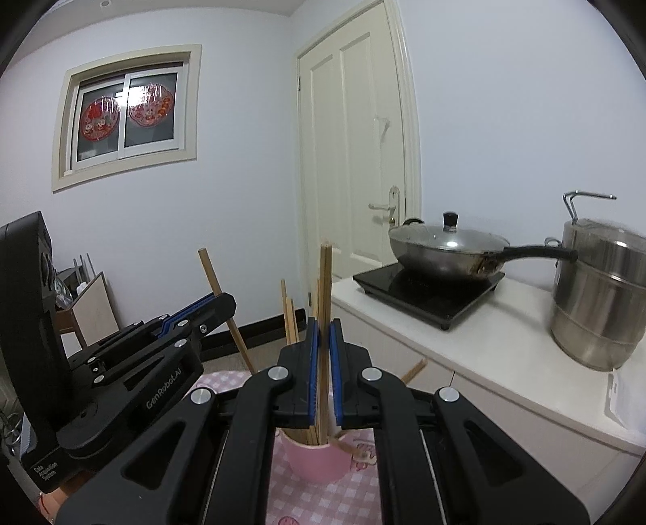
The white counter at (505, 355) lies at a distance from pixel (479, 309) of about 18 cm.
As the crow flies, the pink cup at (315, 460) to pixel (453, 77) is 105 cm.
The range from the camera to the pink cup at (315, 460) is 19 cm.
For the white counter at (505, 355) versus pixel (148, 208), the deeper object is pixel (148, 208).
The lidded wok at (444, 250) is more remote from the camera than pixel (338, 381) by 37 cm.
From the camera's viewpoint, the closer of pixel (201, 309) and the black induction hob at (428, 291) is pixel (201, 309).
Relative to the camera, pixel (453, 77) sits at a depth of 60 cm.
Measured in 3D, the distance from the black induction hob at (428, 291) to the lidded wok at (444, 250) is 10 cm.
